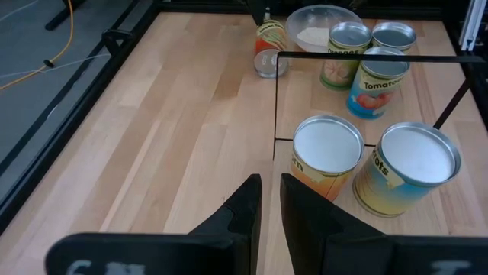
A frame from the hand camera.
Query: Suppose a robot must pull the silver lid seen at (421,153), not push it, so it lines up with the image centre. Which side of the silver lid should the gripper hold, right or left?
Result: left
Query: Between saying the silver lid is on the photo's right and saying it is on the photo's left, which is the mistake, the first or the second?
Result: the second
